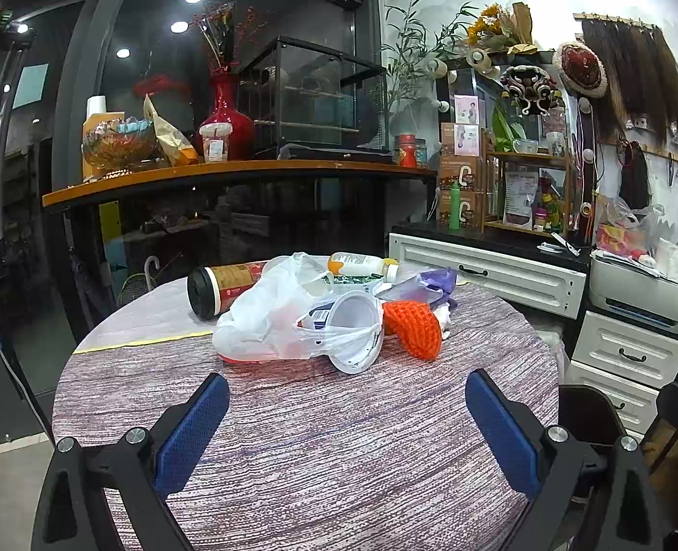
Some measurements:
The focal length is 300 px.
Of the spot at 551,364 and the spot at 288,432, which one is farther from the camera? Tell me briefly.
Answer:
Looks like the spot at 551,364.
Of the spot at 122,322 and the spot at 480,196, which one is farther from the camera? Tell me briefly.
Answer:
Looks like the spot at 480,196.
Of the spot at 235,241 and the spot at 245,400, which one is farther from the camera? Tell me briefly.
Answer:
Looks like the spot at 235,241.
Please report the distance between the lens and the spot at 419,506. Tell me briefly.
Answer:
15.5 cm from the camera.
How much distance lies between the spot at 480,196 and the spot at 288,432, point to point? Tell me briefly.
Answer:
Close to 121.9 cm.
